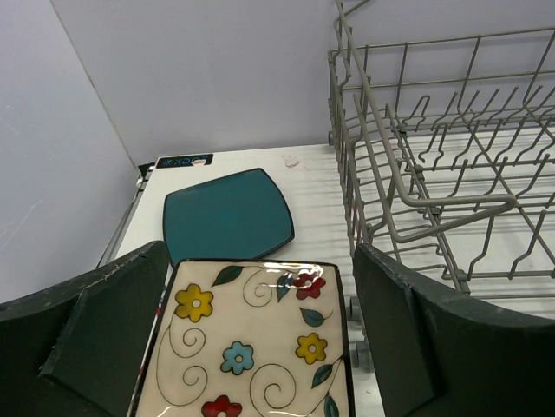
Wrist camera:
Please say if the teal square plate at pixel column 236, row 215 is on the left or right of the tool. left
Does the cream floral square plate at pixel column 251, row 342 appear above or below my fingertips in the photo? below
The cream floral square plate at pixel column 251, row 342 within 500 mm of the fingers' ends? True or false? true
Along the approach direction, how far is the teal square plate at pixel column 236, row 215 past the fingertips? 0.238 m
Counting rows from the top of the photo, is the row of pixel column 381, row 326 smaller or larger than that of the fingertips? larger
